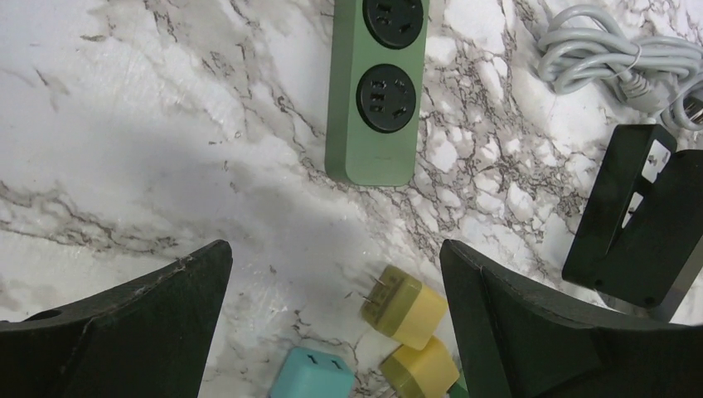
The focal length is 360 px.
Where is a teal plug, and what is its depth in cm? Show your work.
Pixel: (316, 376)
Opposite edges: (280, 372), (351, 372)
Span in the image = 351 − 280 = 71 px
Real span ≈ 4.4 cm
Depth = focal length × real span ÷ span in the image = 360 × 4.4 ÷ 71 = 22.3 cm
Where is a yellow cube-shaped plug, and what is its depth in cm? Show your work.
Pixel: (404, 310)
Opposite edges: (372, 289), (436, 328)
Span in the image = √((436 − 372)² + (328 − 289)²) = 75 px
Real span ≈ 5.0 cm
Depth = focal length × real span ÷ span in the image = 360 × 5.0 ÷ 75 = 24.0 cm
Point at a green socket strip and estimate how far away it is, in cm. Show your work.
Pixel: (379, 37)
Opposite edges: (330, 88), (420, 94)
Span in the image = √((420 − 330)² + (94 − 88)²) = 90 px
Real span ≈ 5.1 cm
Depth = focal length × real span ÷ span in the image = 360 × 5.1 ÷ 90 = 20.4 cm
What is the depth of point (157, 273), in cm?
10.1
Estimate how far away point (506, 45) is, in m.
0.264
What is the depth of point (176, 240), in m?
0.189
